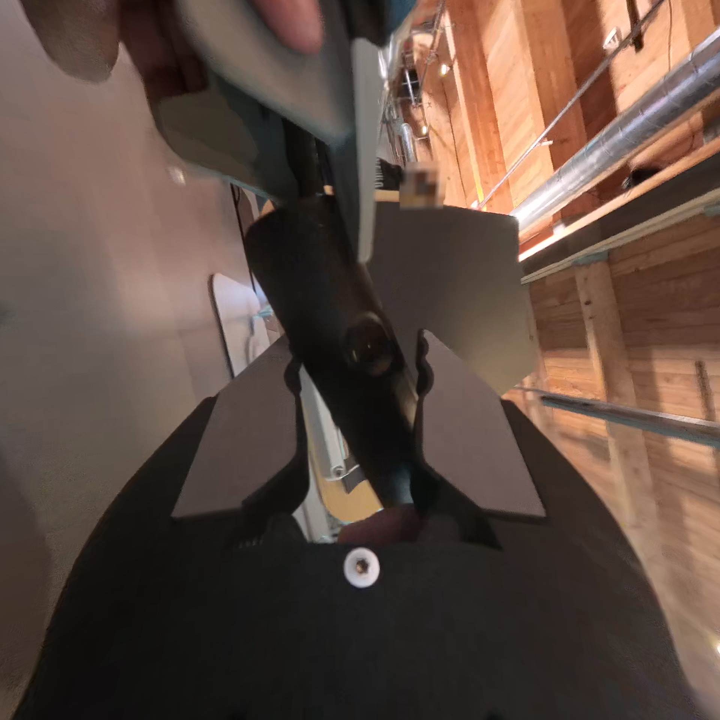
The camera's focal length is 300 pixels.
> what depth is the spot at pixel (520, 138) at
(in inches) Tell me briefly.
Around 145.0 inches.
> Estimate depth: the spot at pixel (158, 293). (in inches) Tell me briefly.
Maybe 8.6 inches.
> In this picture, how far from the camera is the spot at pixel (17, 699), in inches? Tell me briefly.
Maybe 3.8 inches.
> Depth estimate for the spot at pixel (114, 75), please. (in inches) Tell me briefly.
I'd say 8.6 inches.
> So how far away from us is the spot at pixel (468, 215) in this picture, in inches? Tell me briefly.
I'd estimate 16.7 inches.
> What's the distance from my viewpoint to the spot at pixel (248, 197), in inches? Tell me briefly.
It's about 22.0 inches away.
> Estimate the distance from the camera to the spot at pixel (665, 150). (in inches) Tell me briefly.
Around 85.8 inches.
